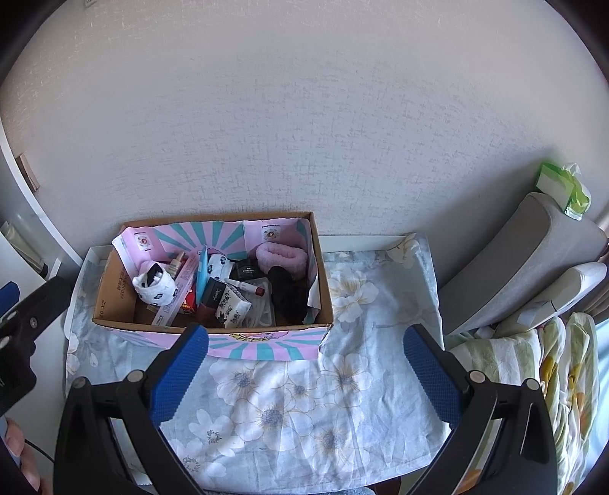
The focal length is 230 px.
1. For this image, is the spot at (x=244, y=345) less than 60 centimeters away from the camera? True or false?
True.
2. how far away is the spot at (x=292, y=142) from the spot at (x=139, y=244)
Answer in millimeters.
274
